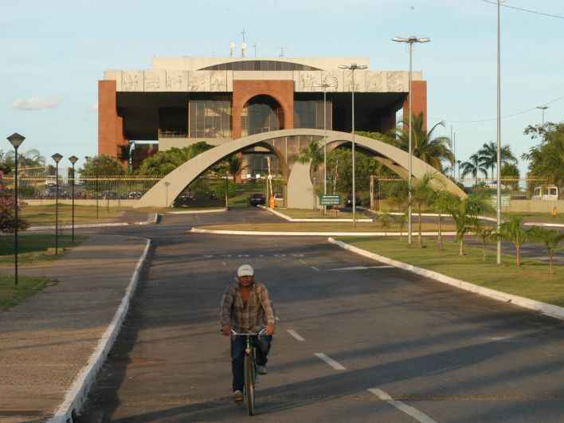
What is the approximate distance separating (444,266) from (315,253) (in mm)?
8458

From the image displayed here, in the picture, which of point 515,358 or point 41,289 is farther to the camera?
point 41,289

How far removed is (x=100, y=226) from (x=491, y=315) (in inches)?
1777

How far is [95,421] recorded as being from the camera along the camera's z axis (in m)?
9.22

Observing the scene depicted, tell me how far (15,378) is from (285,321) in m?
7.48

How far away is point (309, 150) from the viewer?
259ft

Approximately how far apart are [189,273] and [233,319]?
18.3 metres

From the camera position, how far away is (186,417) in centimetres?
924

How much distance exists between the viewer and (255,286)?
993cm

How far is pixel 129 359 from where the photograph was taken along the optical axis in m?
13.2

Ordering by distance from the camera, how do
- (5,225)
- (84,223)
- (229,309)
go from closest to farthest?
(229,309) → (5,225) → (84,223)

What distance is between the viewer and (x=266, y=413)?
30.9 ft

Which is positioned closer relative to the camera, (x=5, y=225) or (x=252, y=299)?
(x=252, y=299)

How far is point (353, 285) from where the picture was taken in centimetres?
2446

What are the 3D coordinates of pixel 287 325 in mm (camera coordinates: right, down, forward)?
(107, 2044, 16969)

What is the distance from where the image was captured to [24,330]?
48.8 feet

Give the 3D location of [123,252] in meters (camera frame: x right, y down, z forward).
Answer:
(-5.85, 1.52, 34.80)

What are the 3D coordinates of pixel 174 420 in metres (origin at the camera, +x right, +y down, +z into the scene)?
(-1.03, 2.01, 9.12)

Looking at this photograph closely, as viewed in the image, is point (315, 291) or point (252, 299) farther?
point (315, 291)

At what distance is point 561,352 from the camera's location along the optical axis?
13468 millimetres

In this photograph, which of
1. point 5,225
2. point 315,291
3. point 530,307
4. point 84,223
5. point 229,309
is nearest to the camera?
point 229,309

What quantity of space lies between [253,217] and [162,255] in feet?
114

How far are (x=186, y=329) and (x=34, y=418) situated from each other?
7.86 m
